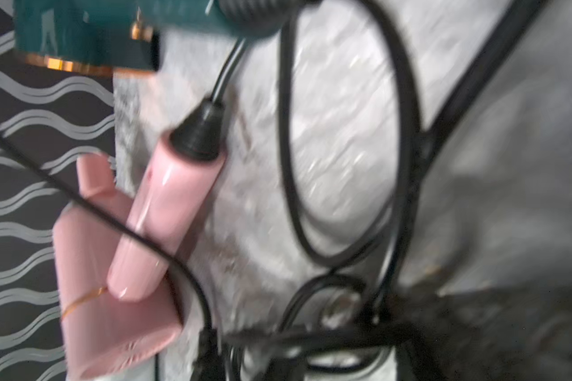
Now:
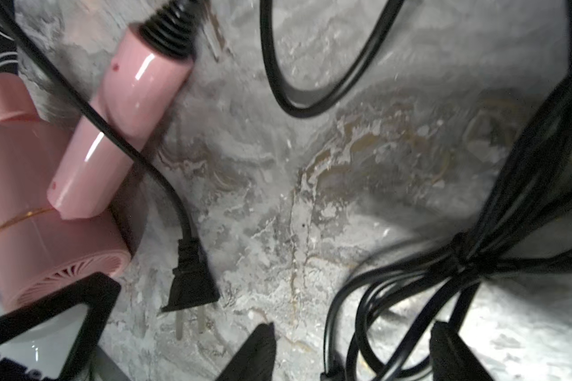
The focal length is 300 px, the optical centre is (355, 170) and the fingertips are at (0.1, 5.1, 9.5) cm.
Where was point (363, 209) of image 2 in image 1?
out of view
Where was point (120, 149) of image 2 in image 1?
[154, 252]
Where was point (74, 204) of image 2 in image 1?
[126, 290]
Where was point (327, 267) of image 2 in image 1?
out of view
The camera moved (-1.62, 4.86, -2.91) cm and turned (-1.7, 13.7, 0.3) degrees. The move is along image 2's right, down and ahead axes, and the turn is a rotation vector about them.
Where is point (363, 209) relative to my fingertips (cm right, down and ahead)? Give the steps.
In image 1: out of view, so can't triangulate
Depth ≈ 13.3 cm
Right of the camera = (x - centre x) * depth / focal length = (363 - 355) * 13.3 / 300 = 0.4 cm
Down from the camera = (y - centre y) * depth / focal length = (209 - 170) * 13.3 / 300 = 1.7 cm
From the fingertips = (right, down, depth) - fingertips = (0.4, 1.7, 13.3) - (0.1, 5.1, 9.5) = (0.3, -3.4, 3.8) cm
Between the fingers? no
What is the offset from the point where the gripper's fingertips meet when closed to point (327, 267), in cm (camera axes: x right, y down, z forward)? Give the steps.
In image 1: out of view, so can't triangulate
Depth ≈ 14.5 cm
Right of the camera ≈ -1.3 cm
Down from the camera ≈ 4.4 cm
From the fingertips = (right, down, depth) - fingertips = (-1.3, 4.4, 14.5) - (0.1, 5.1, 9.5) = (-1.4, -0.7, 5.0) cm
Between the fingers? no
